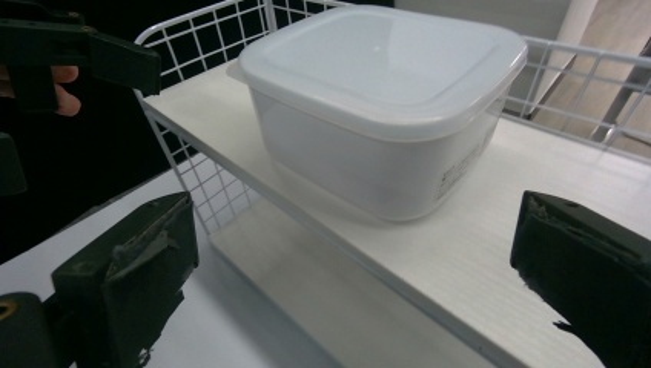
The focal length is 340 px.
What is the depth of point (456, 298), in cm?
13.7
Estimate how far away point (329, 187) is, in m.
0.182
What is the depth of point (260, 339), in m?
0.331
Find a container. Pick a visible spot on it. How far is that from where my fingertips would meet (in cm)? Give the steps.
Where the fingertips would meet: pixel (351, 203), depth ≈ 11.2 cm
Container: pixel (378, 82), depth ≈ 14.7 cm
Forward = object depth − fingertip depth = 14.7 − 11.2 = 3.5 cm
Right of the fingertips ≈ 1.5 cm
Down from the fingertips ≈ -5.1 cm
Straight-line distance = √(forward² + right² + down²) = √(3.5² + 1.5² + (-5.1)²) = 6.4 cm
